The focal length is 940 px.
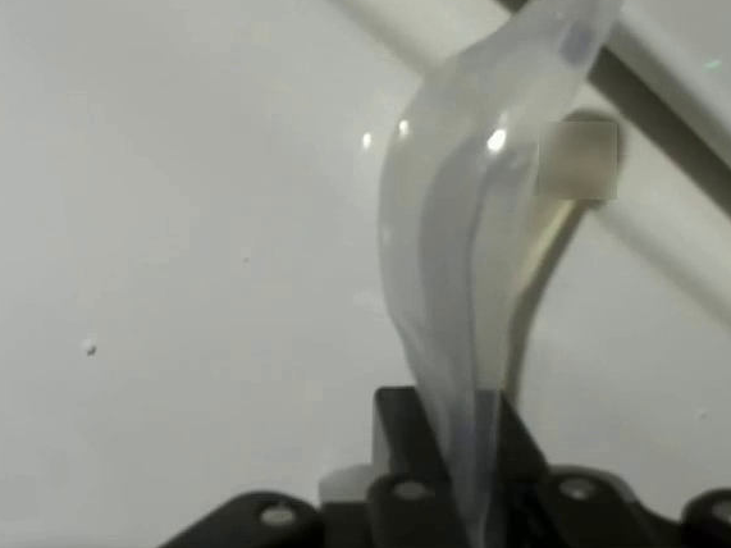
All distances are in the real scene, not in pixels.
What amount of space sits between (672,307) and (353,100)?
7.5 centimetres

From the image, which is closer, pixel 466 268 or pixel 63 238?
pixel 466 268

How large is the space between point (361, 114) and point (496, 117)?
0.030 metres

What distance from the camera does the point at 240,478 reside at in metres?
0.197

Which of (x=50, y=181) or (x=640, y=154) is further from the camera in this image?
(x=640, y=154)

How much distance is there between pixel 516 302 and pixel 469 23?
0.059 metres

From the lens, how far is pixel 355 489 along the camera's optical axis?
19.8 cm

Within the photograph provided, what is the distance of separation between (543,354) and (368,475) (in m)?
0.044

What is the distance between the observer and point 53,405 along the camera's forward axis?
193 mm

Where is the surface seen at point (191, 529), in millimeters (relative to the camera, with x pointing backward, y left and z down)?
(-115, 22, 32)

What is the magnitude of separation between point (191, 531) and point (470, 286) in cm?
6.6

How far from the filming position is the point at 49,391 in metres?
0.192

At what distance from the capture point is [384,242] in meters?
0.181

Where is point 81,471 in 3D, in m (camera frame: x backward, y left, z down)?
(-0.197, 0.062, 0.043)

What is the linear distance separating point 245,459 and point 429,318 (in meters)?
0.059

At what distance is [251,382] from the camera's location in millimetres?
192

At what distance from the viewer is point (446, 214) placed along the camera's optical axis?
0.162 metres

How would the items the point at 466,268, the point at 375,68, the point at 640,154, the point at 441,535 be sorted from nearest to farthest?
the point at 441,535 < the point at 466,268 < the point at 375,68 < the point at 640,154

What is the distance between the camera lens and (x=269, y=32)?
17.7cm

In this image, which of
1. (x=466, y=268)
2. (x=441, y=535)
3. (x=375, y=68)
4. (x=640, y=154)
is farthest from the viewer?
(x=640, y=154)

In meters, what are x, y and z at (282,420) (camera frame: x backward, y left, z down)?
(-0.194, 0.018, 0.031)

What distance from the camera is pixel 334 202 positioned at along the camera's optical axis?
18.4cm
